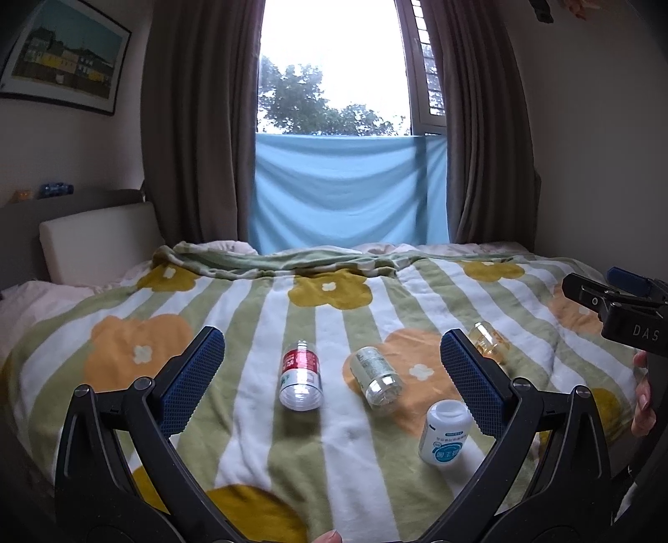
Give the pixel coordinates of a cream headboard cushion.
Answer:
(95,242)

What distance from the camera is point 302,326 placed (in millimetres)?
576

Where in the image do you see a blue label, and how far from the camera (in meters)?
[448, 454], 0.218 meters

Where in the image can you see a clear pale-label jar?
[375, 380]

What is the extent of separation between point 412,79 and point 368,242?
98.1 cm

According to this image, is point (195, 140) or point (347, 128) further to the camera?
point (347, 128)

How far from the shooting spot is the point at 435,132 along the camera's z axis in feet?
4.094

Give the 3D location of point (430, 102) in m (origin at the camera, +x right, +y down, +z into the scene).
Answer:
(0.543, -0.870, 1.203)

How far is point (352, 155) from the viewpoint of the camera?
1.250 metres

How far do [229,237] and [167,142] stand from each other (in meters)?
0.576

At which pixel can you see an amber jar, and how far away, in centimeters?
(487,338), 39.8 centimeters

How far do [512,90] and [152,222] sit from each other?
2.062 meters

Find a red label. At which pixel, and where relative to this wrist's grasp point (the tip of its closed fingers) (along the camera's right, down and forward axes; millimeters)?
(300,361), offset (-54, 131, 250)

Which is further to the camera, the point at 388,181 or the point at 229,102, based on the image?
the point at 388,181

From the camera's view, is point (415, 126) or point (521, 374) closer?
point (521, 374)

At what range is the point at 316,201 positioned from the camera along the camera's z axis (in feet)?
4.222

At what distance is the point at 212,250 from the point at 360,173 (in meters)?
0.818

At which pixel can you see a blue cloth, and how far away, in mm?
(346, 192), 1289 mm

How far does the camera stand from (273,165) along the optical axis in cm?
121.7

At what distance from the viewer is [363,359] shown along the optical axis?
385 millimetres

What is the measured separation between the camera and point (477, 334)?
42.2cm

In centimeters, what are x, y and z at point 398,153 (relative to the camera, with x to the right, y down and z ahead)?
(33.9, -54.2, 126.6)

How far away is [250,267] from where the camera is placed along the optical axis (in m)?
0.848
